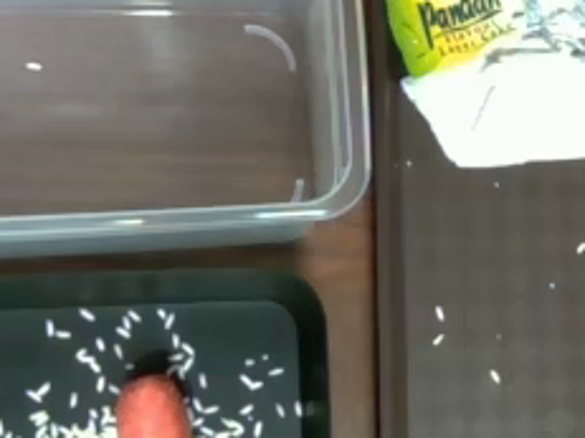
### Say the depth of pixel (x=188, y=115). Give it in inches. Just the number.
15.6

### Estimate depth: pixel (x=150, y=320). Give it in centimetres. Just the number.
37.5

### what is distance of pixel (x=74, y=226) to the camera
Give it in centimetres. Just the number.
29.9

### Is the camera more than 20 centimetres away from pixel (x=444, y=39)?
Yes.

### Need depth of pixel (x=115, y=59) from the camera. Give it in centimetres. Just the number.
39.9

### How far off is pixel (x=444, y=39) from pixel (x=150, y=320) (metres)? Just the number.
0.190

